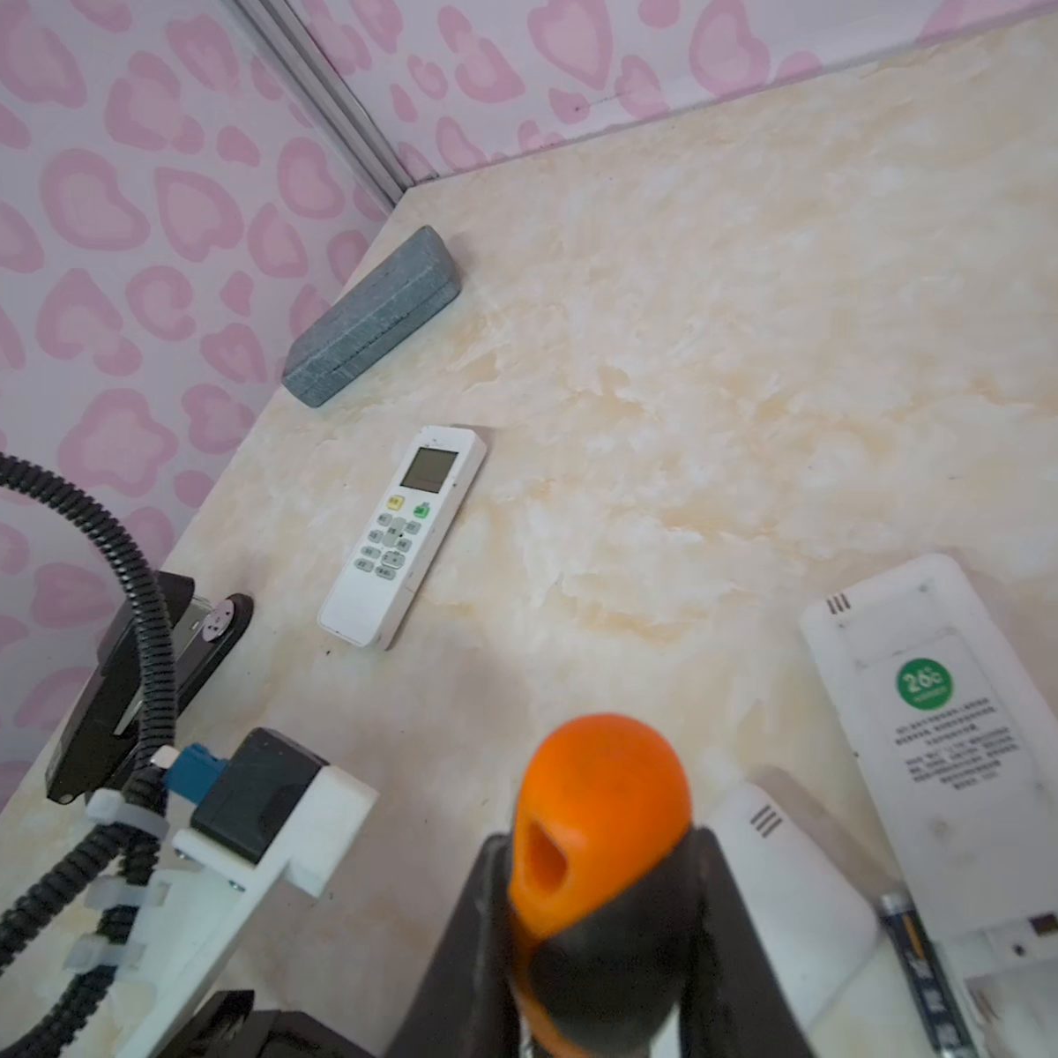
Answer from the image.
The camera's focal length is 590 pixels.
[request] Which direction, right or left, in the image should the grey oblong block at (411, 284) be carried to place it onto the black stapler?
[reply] left
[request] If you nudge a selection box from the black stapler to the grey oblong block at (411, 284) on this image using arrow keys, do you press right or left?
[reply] right
